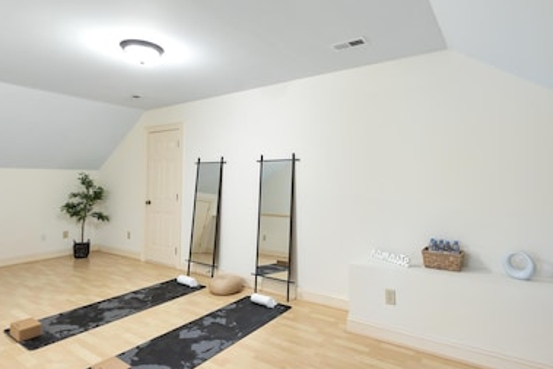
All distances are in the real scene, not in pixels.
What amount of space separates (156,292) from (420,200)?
3157 mm

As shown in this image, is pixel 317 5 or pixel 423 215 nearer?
pixel 317 5

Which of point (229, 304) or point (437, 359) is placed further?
point (229, 304)

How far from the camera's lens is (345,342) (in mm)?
2665

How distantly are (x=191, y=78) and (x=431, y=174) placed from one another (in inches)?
109

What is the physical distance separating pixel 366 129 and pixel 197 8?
6.12 feet

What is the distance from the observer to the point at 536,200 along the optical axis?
7.61 feet

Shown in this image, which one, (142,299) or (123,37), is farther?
(142,299)

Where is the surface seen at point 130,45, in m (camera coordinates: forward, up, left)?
(2.71, 1.16, 1.19)

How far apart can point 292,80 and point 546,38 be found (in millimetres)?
2447

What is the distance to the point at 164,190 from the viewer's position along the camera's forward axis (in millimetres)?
5149

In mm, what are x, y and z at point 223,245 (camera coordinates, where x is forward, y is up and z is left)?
(4379, -817, 675)

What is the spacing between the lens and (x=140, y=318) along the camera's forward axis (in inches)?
126

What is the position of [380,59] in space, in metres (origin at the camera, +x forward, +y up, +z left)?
(2.98, 1.21, -1.01)

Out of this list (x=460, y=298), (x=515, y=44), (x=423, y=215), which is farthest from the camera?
(x=423, y=215)

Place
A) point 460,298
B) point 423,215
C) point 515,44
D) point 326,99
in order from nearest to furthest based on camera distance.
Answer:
1. point 515,44
2. point 460,298
3. point 423,215
4. point 326,99

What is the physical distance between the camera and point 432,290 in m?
2.46

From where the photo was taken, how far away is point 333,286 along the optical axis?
11.1 ft

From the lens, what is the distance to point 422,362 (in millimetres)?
2349

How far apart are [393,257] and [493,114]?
4.80ft

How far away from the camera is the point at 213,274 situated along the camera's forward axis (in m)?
4.47

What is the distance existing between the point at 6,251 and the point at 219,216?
134 inches

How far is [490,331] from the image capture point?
87.5 inches
